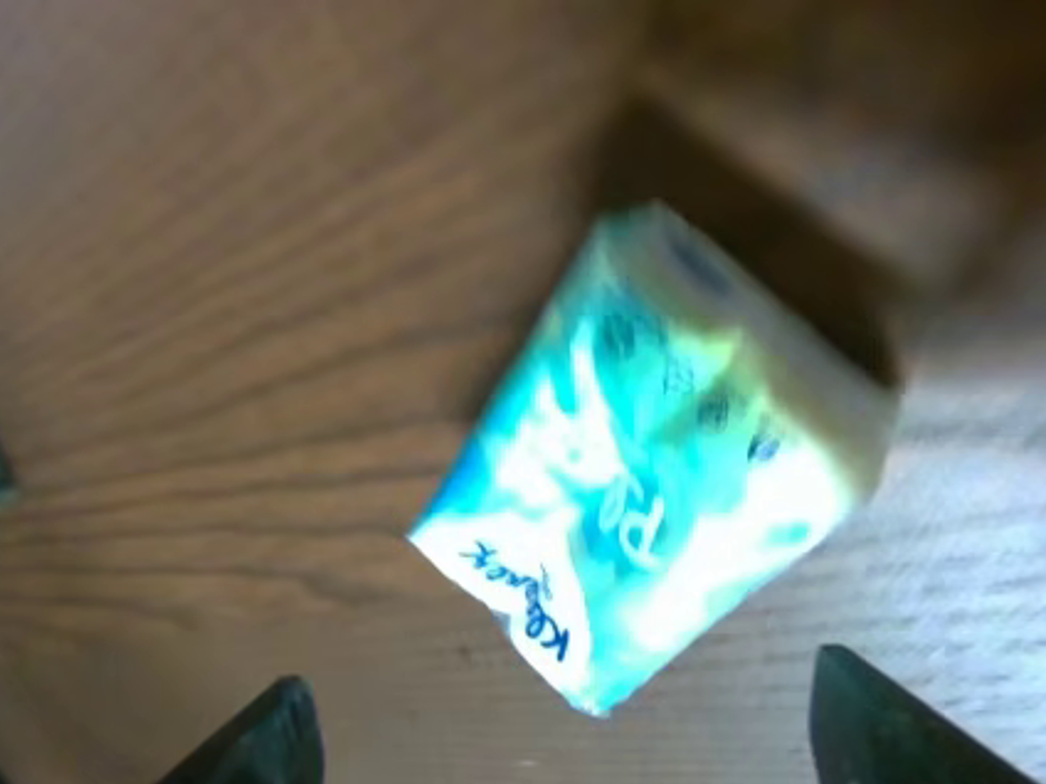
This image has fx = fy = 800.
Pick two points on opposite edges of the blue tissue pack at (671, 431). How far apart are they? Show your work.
Real size ≈ 6.7 cm
Edge pixels: (505, 630), (779, 303)
Size in the image = sqrt((779 - 505)^2 + (630 - 303)^2) = 427 px
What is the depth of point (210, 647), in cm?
26.9
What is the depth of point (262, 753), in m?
0.075
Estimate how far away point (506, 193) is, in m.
0.140
